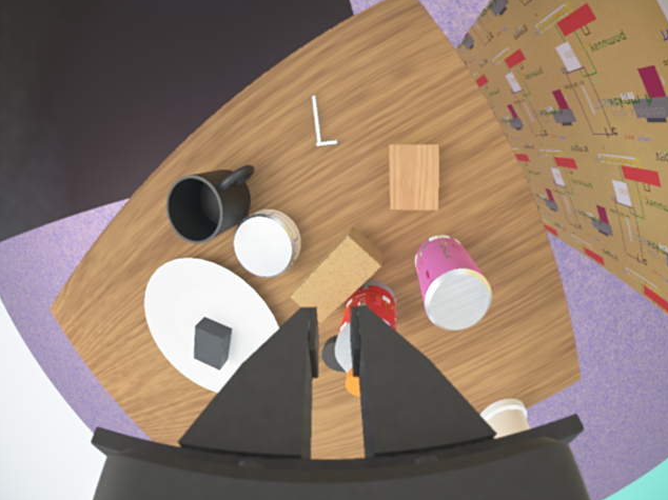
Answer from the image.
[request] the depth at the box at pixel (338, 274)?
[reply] 0.362 meters
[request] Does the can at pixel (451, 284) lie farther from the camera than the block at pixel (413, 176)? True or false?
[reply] false
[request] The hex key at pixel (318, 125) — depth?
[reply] 0.353 meters
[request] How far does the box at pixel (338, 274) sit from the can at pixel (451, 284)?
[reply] 0.138 meters
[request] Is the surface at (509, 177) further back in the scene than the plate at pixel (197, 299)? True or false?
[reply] false
